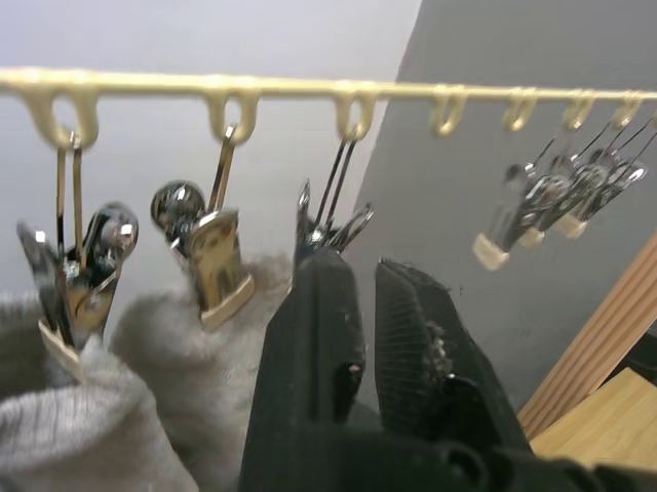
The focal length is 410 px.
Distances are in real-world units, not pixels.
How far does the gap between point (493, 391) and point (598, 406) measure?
0.44 meters

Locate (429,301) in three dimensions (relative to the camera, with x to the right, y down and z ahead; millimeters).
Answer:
(20, 11, 79)

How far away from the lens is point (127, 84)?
0.342 feet

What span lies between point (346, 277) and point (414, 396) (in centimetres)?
2.7

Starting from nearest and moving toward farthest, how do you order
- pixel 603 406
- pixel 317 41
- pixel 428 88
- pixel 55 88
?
pixel 55 88 → pixel 428 88 → pixel 603 406 → pixel 317 41

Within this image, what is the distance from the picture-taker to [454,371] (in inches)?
2.60

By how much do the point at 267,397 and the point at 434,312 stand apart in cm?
3.4

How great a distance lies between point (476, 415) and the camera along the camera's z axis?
0.209 feet

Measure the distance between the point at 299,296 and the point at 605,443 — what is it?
0.42 m

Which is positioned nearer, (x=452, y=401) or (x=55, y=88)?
(x=452, y=401)

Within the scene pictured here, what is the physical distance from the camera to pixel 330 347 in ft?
0.22

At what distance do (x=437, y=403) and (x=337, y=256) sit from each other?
0.129 feet

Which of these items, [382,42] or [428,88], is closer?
[428,88]

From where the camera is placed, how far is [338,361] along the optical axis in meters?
0.07

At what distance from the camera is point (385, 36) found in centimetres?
75.5

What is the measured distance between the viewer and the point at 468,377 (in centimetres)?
6.6

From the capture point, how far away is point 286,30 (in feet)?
2.14

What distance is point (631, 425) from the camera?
1.254 ft

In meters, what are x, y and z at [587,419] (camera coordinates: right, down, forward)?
(0.252, 0.167, 0.386)

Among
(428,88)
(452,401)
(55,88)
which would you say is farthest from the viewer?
(428,88)

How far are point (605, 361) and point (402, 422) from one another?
48.1 centimetres

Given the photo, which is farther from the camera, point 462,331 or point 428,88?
point 428,88

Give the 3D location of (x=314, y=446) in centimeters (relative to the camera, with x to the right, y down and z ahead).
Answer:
(-0.2, 2.5, 5.0)
